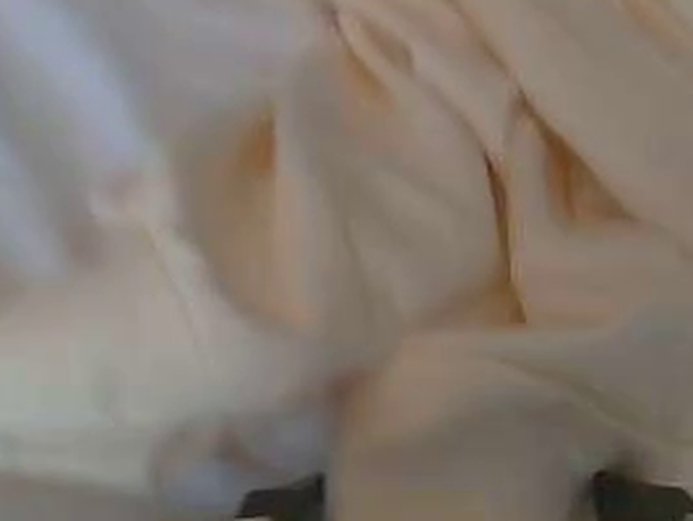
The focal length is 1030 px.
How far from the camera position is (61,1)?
0.355 metres

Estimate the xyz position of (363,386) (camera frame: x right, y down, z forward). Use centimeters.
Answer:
(0.4, 2.5, 20.2)

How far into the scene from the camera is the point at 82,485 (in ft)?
0.610

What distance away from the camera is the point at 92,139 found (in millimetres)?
290

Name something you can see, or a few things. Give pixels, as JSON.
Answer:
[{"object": "clothes", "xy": [663, 235]}]

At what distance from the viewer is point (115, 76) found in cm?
32.3

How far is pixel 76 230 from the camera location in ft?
0.834

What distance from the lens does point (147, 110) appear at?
1.024 feet

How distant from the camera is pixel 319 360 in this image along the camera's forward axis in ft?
0.650

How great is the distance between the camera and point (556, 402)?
0.199m
